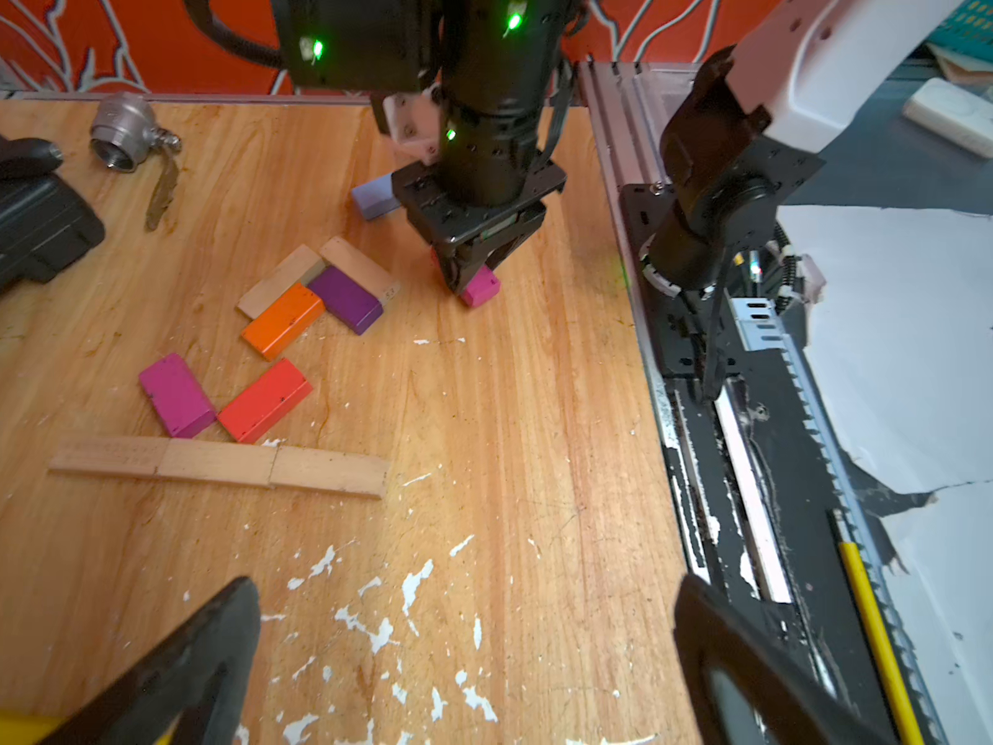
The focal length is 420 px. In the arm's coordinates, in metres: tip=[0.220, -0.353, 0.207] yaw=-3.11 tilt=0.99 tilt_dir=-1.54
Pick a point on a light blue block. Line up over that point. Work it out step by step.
Light blue block: pixel (372, 195)
Where the gripper would land: (468, 607)
Error right in the picture ≈ -0.090 m
Error up in the picture ≈ 0.323 m
Picture right, in the arm's axes = (cos(yaw), sin(yaw)) = (cos(-3.11), sin(-3.11)) = (-1.000, -0.032)
Picture up, in the arm's axes = (-sin(yaw), cos(yaw)) = (0.032, -1.000)
Move = error right × picture right + error up × picture up = -0.090 × (-1.000, -0.032) + 0.323 × (0.032, -1.000) = (0.100, -0.320) m
Goal = tip + move = (0.220, -0.353) + (0.100, -0.320) = (0.320, -0.673) m
Distance to move = √(0.100² + (-0.320)²) = 0.335 m
Lined up already (within 0.02 m)? 0.335 ≥ 0.02, so no
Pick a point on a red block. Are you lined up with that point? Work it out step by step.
Red block: pixel (264, 399)
Where the gripper would land: (468, 607)
Error right in the picture ≈ -0.148 m
Error up in the picture ≈ 0.125 m
Picture right, in the arm's axes = (cos(yaw), sin(yaw)) = (cos(-3.11), sin(-3.11)) = (-1.000, -0.032)
Picture up, in the arm's axes = (-sin(yaw), cos(yaw)) = (0.032, -1.000)
Move = error right × picture right + error up × picture up = -0.148 × (-1.000, -0.032) + 0.125 × (0.032, -1.000) = (0.152, -0.120) m
Goal = tip + move = (0.220, -0.353) + (0.152, -0.120) = (0.372, -0.473) m
Distance to move = √(0.152² + (-0.120)²) = 0.194 m
Lined up (within 0.02 m)? 0.194 ≥ 0.02, so no
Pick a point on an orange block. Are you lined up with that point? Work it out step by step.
Orange block: pixel (283, 320)
Where the gripper would land: (468, 607)
Error right in the picture ≈ -0.147 m
Error up in the picture ≈ 0.190 m
Picture right, in the arm's axes = (cos(yaw), sin(yaw)) = (cos(-3.11), sin(-3.11)) = (-1.000, -0.032)
Picture up, in the arm's axes = (-sin(yaw), cos(yaw)) = (0.032, -1.000)
Move = error right × picture right + error up × picture up = -0.147 × (-1.000, -0.032) + 0.190 × (0.032, -1.000) = (0.153, -0.185) m
Goal = tip + move = (0.220, -0.353) + (0.153, -0.185) = (0.373, -0.538) m
Distance to move = √(0.153² + (-0.185)²) = 0.240 m
Lined up (within 0.02 m)? 0.240 ≥ 0.02, so no
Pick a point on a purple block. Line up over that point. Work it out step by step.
Purple block: pixel (346, 297)
Where the gripper would land: (468, 607)
Error right in the picture ≈ -0.099 m
Error up in the picture ≈ 0.211 m
Picture right, in the arm's axes = (cos(yaw), sin(yaw)) = (cos(-3.11), sin(-3.11)) = (-1.000, -0.032)
Picture up, in the arm's axes = (-sin(yaw), cos(yaw)) = (0.032, -1.000)
Move = error right × picture right + error up × picture up = -0.099 × (-1.000, -0.032) + 0.211 × (0.032, -1.000) = (0.106, -0.208) m
Goal = tip + move = (0.220, -0.353) + (0.106, -0.208) = (0.326, -0.561) m
Distance to move = √(0.106² + (-0.208)²) = 0.233 m
Lined up already (within 0.02 m)? 0.233 ≥ 0.02, so no
